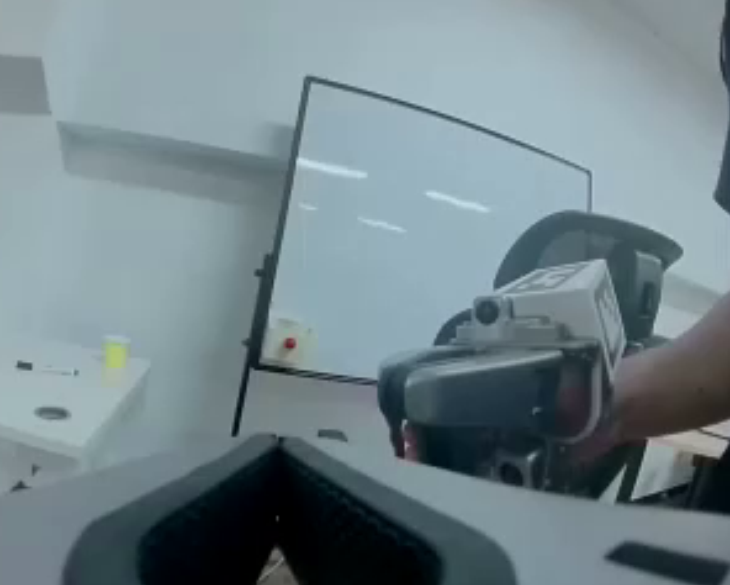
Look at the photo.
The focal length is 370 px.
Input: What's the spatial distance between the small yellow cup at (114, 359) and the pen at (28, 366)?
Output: That's roughly 23.2cm.
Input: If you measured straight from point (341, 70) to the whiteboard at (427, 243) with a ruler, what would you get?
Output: Roughly 70.5cm in a straight line.
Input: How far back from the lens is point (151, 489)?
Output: Looks like 6.8cm.
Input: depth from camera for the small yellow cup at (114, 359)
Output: 83.4cm.
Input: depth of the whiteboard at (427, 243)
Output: That's 116.6cm.
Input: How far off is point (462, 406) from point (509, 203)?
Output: Estimated: 126.5cm.
